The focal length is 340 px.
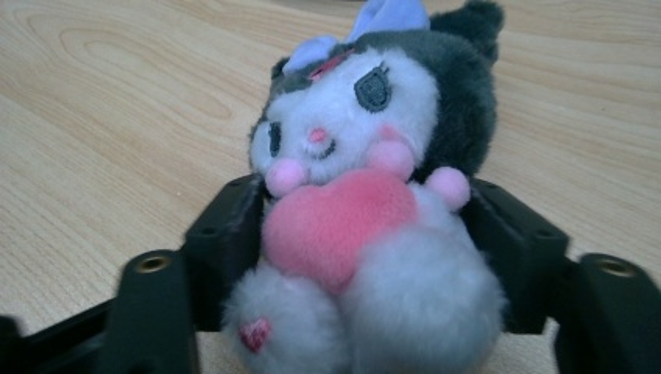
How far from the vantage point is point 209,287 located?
0.068 meters

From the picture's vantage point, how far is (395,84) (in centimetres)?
7.8

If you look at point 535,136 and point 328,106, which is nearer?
point 328,106

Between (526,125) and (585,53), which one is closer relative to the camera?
(526,125)

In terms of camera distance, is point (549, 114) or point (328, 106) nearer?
point (328, 106)

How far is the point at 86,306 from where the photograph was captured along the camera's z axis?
4.27 inches

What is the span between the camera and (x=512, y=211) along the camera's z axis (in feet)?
0.242

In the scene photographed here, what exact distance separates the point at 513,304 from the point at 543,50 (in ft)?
0.473

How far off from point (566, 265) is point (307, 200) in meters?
0.052

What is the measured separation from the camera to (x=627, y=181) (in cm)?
12.3

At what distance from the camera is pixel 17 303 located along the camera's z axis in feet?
0.361

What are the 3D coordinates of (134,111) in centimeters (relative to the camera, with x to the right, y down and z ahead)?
(-8.8, -3.4, 15.2)

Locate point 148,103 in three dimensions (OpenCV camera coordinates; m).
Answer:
(-0.083, -0.038, 0.155)

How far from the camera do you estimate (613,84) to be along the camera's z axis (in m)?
0.147

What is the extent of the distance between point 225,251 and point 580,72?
0.172 metres

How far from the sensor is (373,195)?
6.5cm

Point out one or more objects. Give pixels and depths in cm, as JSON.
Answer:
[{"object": "pink heart", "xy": [367, 226], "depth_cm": 6.2}]
